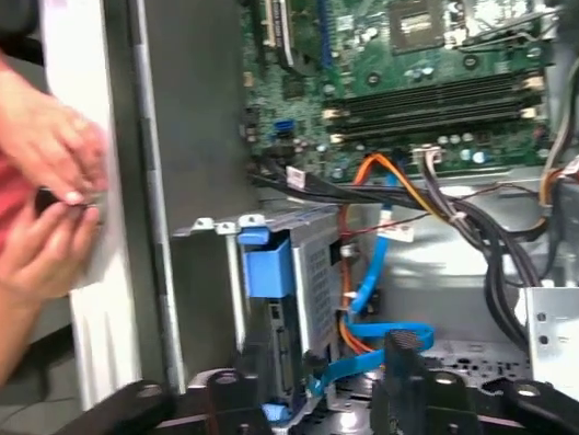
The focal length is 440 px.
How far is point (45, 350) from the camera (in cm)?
77.5
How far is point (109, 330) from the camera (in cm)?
52.6
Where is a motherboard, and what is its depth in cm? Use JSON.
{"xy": [395, 39], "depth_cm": 34.8}
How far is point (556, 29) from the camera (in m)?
0.306
